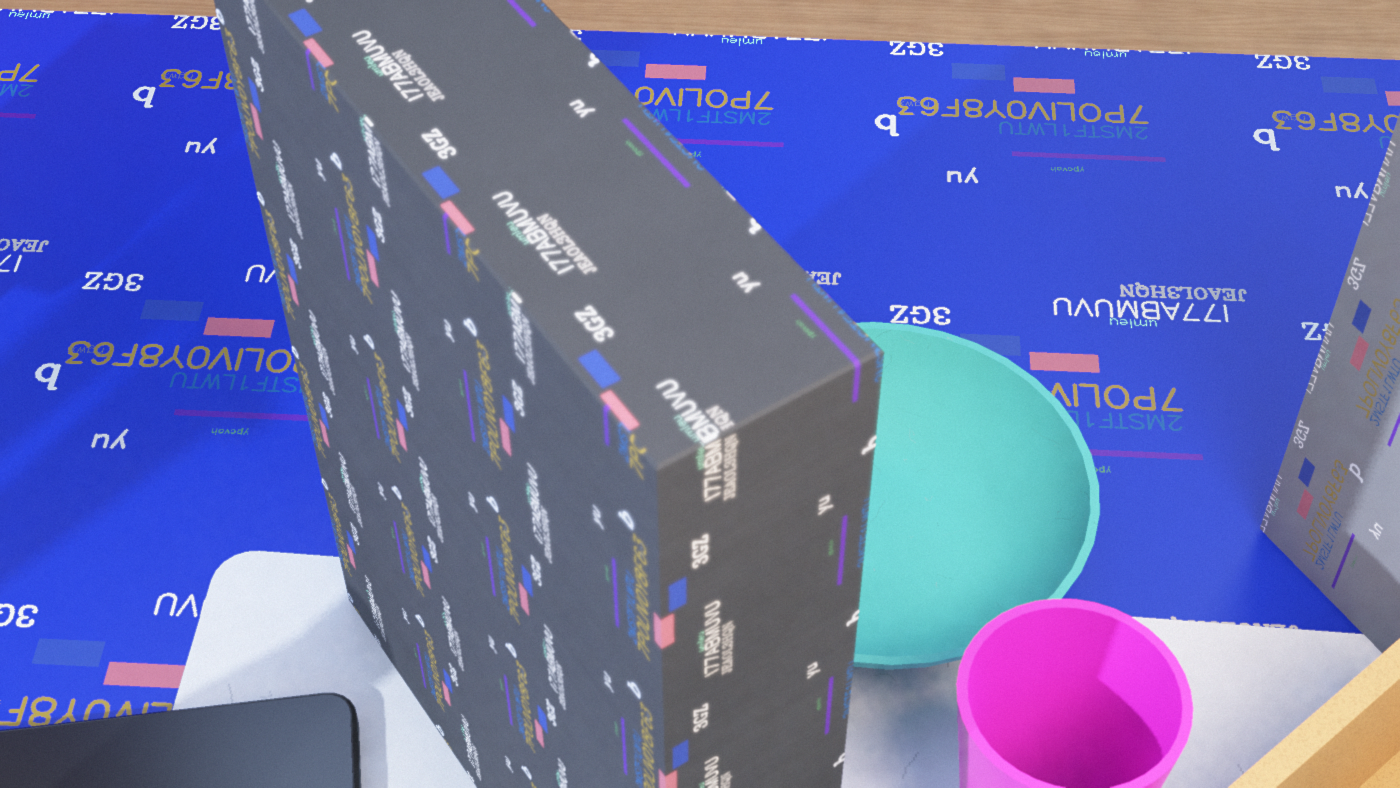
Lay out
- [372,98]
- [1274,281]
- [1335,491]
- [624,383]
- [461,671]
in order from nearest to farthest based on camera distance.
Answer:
1. [624,383]
2. [372,98]
3. [461,671]
4. [1335,491]
5. [1274,281]

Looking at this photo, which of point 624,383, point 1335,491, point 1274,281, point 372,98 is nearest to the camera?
point 624,383

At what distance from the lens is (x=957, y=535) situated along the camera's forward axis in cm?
72.7

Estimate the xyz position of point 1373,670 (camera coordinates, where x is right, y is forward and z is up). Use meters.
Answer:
(0.196, 0.607, -0.080)

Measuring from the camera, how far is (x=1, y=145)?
0.863 metres

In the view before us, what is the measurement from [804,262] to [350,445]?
26.5 cm

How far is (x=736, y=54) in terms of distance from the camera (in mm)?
899

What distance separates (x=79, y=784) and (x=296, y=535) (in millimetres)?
117

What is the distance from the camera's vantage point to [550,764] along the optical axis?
1.857 feet

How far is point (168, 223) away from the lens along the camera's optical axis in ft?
2.734

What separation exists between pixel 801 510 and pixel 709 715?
63 millimetres

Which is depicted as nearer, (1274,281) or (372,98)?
(372,98)

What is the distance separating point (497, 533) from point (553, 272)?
0.105m

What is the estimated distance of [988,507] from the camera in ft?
2.402

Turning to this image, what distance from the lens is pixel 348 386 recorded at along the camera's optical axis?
575 millimetres

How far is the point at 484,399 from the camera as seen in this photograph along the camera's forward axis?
467 mm

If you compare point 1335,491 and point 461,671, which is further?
point 1335,491

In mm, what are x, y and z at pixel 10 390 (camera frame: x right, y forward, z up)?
(-256, 776, 1)

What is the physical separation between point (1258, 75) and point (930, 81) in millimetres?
140

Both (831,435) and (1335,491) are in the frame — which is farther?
(1335,491)

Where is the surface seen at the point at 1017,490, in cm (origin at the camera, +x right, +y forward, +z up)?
(11.1, 72.8, -3.4)

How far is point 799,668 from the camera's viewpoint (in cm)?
47.9

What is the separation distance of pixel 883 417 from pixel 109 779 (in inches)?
11.47
